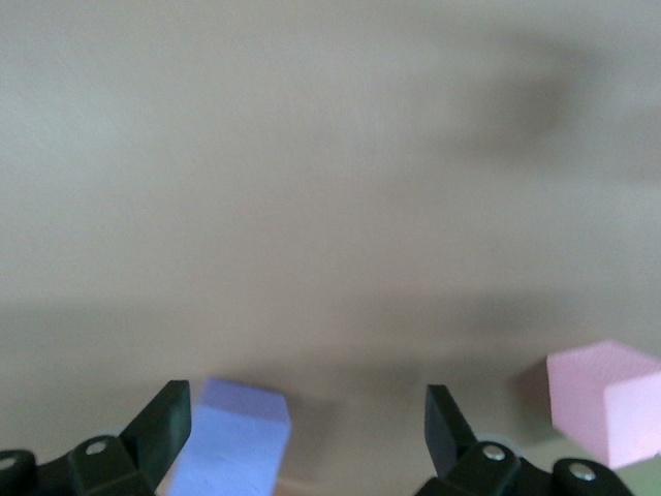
pixel x=441, y=214 depth estimate: 30.0 centimetres.
lens-to-pixel x=148, y=230 distance: 26.9 centimetres.
depth to pixel x=325, y=237: 28.8 centimetres.
est. distance pixel x=441, y=214 to the pink block @ x=605, y=402: 17.1 centimetres.
pixel x=631, y=283/pixel x=279, y=234 closer to camera: Pixel x=279, y=234.
the pink block @ x=605, y=402 depth (from camera): 27.1 centimetres.
distance from pixel x=631, y=283 to pixel x=325, y=237: 26.2 centimetres.
